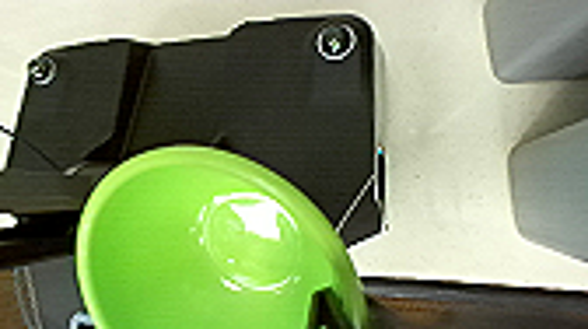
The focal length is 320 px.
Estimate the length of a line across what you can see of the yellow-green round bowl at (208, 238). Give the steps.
True span ~ 11.0 cm
Opposite edges: (78, 238), (341, 238)
Span in the image = 341 - 78 = 263 px
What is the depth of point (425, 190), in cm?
69.1
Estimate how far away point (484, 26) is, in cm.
69.2
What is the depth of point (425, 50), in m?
0.708
